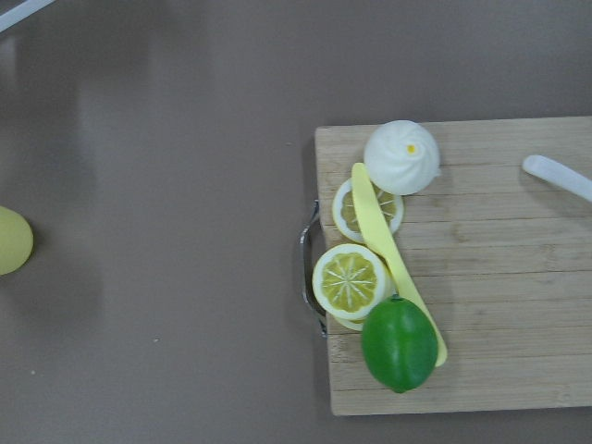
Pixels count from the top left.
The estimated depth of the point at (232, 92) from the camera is 38.0 cm.
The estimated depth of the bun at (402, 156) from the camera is 31.5 cm.
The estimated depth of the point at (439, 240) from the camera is 34.2 cm.
